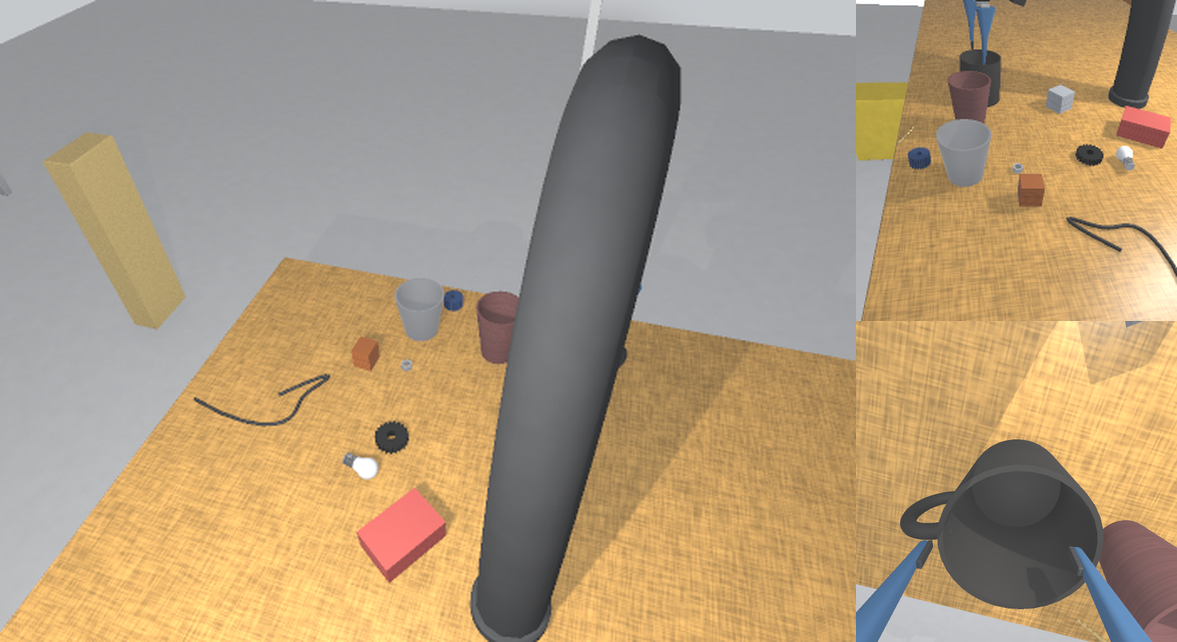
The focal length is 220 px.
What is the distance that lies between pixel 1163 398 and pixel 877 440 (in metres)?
0.240

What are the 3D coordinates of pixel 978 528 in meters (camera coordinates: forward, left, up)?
(0.179, 0.031, -0.038)

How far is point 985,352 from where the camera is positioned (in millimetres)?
169

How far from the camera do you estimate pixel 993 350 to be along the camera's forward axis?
0.169m

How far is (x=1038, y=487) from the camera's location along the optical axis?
19.9cm

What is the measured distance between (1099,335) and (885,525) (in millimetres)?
249

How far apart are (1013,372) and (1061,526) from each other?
4.95 inches

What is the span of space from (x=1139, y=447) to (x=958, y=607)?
24.5 cm

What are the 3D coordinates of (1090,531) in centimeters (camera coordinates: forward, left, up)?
(12.5, -4.0, -2.7)

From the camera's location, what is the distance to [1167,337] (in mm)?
170

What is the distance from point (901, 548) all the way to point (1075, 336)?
0.246 metres

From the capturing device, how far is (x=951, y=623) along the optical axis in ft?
4.633

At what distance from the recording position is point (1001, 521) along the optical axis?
0.209m

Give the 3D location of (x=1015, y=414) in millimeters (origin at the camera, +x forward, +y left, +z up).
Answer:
(183, 1, 55)

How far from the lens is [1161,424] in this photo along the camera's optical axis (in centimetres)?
18.9

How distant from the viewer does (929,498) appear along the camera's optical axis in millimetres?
168

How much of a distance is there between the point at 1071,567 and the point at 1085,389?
134mm

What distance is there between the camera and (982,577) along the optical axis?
0.450ft
